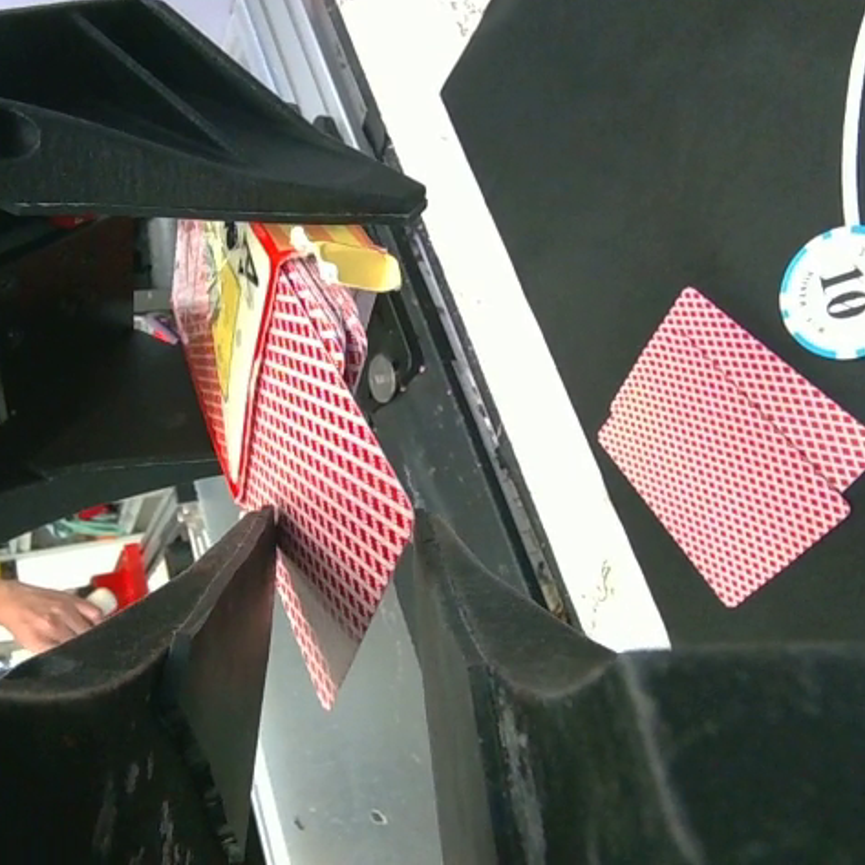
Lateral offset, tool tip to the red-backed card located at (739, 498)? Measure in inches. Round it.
5 in right, approximately.
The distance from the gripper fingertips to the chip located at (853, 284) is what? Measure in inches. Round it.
Something like 7 in.
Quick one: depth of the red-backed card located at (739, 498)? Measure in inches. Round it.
It's roughly 10 in from the lens.
